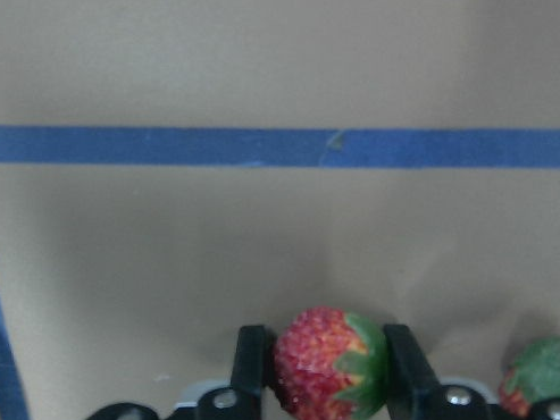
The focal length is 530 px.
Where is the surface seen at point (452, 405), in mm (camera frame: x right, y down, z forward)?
(37, 42, 110)

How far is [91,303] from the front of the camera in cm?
15.1

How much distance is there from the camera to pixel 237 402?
105 millimetres

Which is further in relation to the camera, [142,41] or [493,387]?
[493,387]

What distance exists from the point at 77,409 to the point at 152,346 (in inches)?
1.43

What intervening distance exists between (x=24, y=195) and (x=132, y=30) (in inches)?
2.07

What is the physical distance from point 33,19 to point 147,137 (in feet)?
0.117

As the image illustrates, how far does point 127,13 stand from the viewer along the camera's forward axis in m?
0.122

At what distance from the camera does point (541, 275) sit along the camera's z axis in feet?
0.459

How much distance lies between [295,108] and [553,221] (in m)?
0.072

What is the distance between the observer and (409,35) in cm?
12.0

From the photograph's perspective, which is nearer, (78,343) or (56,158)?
(56,158)

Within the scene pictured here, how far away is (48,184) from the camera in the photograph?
0.454 feet

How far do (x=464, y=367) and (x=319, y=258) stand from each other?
0.055m

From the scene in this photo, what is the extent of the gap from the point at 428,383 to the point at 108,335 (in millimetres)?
92

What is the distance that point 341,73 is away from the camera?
12.4cm

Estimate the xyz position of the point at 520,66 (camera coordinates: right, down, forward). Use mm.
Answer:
(55, -33, 121)

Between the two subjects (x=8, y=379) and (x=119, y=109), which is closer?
(x=119, y=109)

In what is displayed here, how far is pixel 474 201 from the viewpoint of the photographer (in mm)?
133

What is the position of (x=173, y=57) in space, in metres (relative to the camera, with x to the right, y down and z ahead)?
(-0.025, -0.035, 0.125)

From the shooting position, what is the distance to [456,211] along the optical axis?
13.5 centimetres
